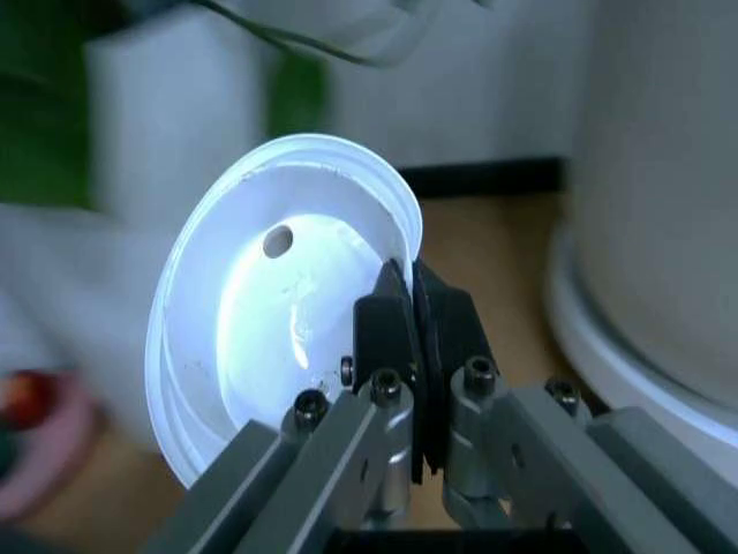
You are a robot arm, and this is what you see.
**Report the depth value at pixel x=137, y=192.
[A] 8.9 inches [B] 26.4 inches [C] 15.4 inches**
[C]

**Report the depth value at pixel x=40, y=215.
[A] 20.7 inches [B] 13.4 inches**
[B]

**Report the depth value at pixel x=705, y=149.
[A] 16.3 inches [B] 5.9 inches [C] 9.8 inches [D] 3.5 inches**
[C]

